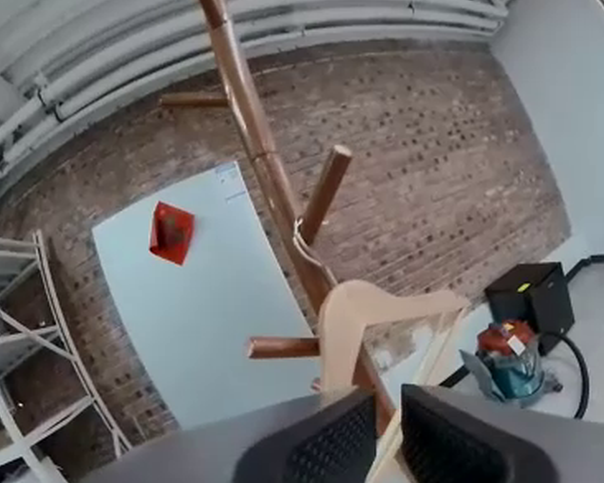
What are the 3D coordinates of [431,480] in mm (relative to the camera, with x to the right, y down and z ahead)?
(42, 92, 62)

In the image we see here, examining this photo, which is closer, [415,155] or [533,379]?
[533,379]

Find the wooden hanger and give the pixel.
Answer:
(382, 317)

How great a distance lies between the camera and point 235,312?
2.403 ft

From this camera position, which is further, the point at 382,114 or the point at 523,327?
the point at 382,114

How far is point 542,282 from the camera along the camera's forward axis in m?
0.95

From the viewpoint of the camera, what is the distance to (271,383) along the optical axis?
712mm

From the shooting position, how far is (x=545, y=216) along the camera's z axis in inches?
58.53

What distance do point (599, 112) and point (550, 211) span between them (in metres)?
0.99

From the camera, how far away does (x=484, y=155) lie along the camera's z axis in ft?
4.99

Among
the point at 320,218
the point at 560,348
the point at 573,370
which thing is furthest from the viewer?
the point at 560,348

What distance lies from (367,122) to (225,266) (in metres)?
1.27

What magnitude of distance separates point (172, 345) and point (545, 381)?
62.23 inches

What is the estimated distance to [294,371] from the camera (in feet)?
2.36

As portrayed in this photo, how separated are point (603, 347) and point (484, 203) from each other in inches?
49.36

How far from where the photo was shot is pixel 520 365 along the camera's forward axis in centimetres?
75.8

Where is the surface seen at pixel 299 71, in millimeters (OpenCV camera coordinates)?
(-75, -1109, 1527)

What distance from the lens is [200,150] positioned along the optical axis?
1.43 m
